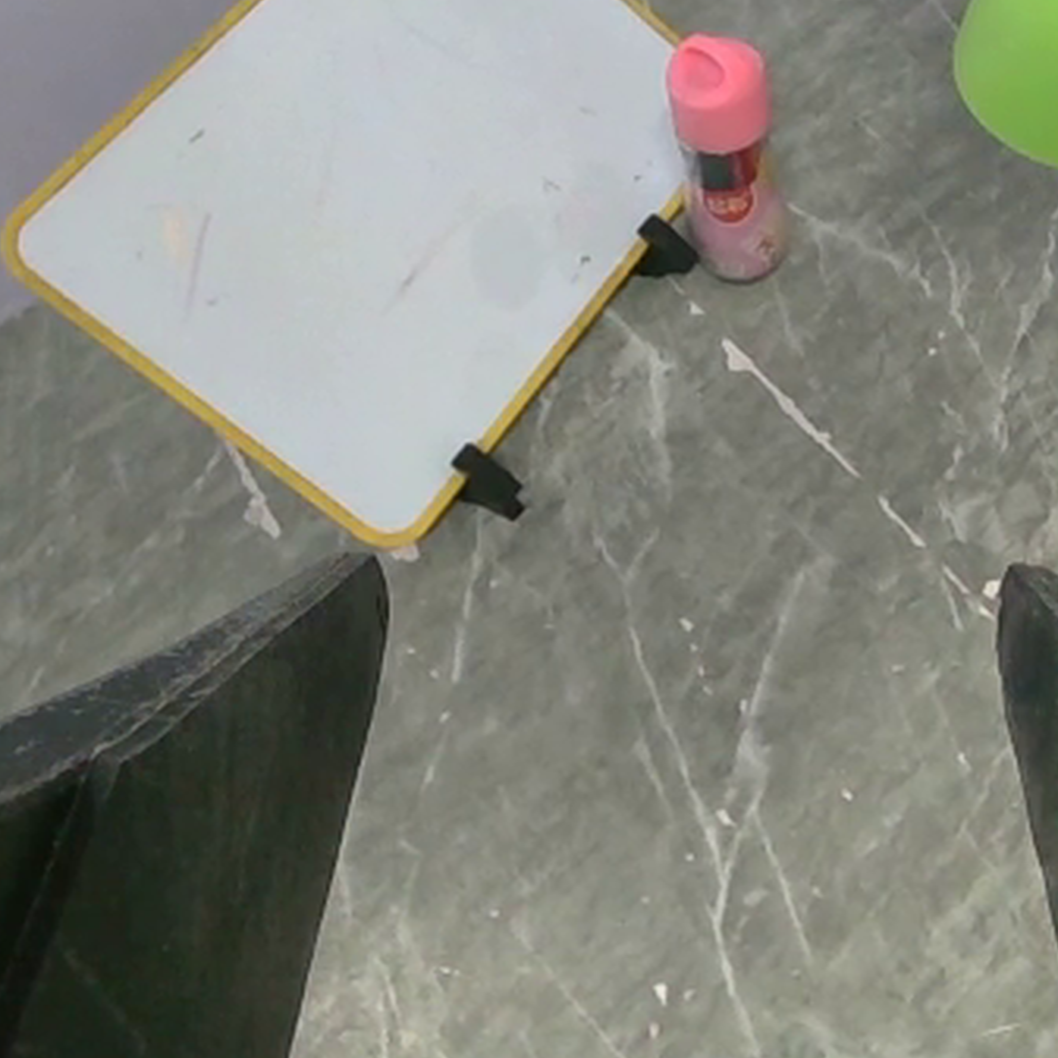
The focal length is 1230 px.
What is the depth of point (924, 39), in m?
0.682
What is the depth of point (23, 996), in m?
0.072
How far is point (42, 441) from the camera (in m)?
0.619
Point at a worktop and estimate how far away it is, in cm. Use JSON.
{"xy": [736, 773], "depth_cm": 48.8}
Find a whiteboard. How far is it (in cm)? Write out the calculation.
Location: (359, 177)
Edges: (208, 38), (576, 342)
Size in the image = sqrt((576 - 208)**2 + (342 - 38)**2) = 477 px
Physical size ~ 21.1 cm
Distance from the camera = focal length * physical size / size in the image = 1230 * 21.1 / 477 = 54.4 cm
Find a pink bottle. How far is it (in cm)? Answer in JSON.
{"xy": [729, 149], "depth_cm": 52.7}
